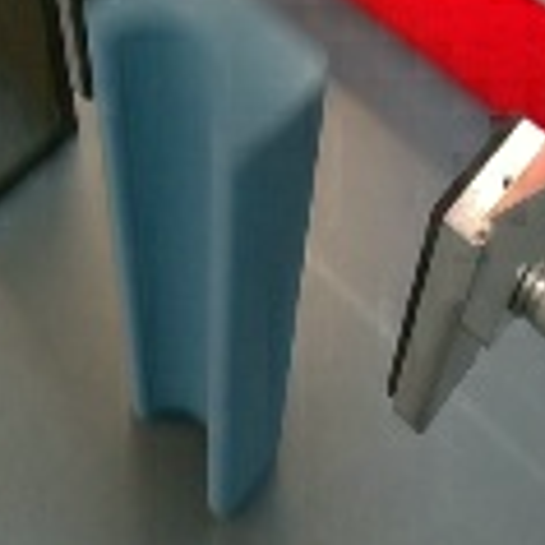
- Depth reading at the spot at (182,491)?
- 19.0 cm
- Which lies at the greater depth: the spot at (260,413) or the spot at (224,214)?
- the spot at (260,413)
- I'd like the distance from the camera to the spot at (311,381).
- 21.0 cm
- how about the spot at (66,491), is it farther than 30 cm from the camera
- no
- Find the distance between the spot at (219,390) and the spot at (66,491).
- 6.2 cm
